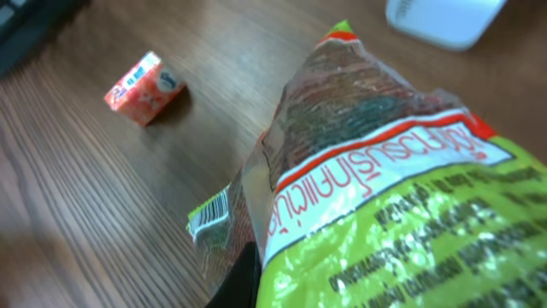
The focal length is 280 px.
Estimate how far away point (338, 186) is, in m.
0.067
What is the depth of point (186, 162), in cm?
31.1
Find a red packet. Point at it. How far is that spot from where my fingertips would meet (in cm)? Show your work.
Where the fingertips would meet: pixel (270, 255), depth ≈ 9.5 cm
Red packet: pixel (149, 85), depth ≈ 29.7 cm
Ahead = object depth - fingertip depth = 29.7 - 9.5 = 20.2 cm
Right of the fingertips ≈ -13.1 cm
Down from the fingertips ≈ -10.7 cm
Distance = √(ahead² + right² + down²) = √(20.2² + (-13.1)² + (-10.7)²) = 26.3 cm
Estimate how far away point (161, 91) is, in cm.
31.0
